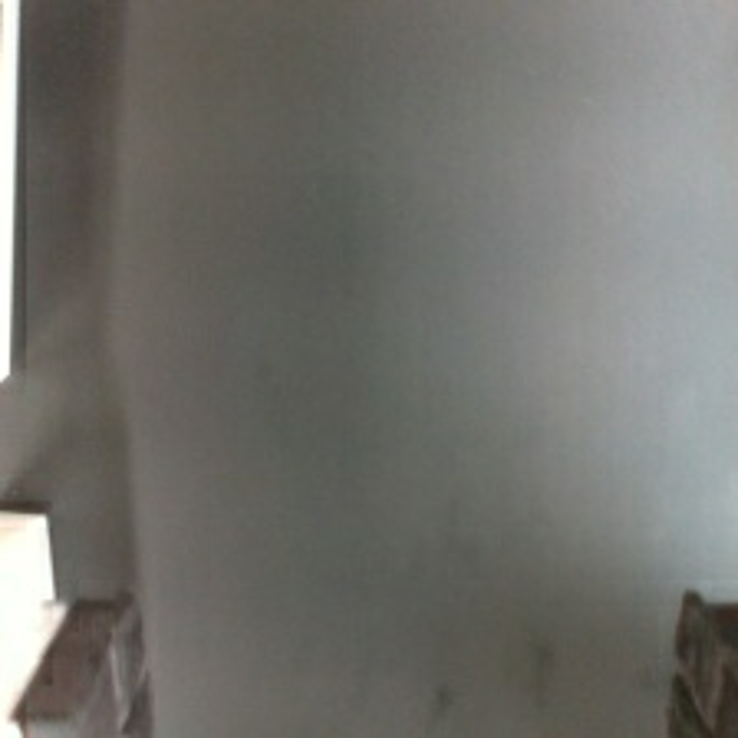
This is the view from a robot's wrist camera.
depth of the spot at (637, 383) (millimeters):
175
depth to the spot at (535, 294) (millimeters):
172
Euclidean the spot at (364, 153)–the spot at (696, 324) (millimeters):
113
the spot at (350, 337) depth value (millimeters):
176
